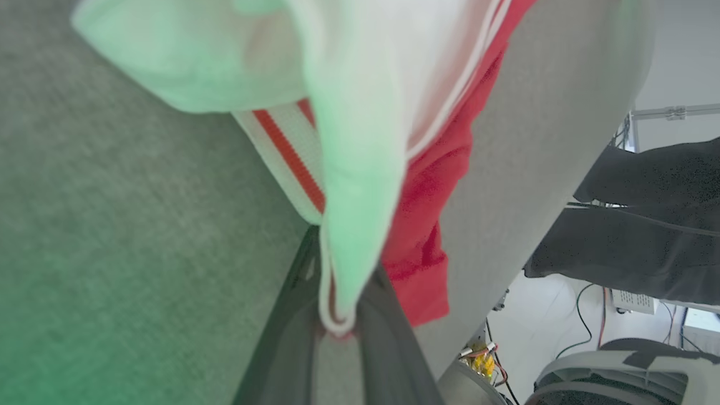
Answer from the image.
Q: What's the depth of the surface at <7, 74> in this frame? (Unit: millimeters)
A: 61 mm.
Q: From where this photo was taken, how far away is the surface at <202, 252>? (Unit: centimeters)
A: 9.1 cm.
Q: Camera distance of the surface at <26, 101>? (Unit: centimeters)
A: 6.3 cm.
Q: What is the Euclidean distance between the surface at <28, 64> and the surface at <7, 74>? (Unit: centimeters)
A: 0.4 cm.
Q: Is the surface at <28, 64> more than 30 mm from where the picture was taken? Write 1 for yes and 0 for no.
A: 1
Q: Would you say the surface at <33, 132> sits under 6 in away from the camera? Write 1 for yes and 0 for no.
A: 1
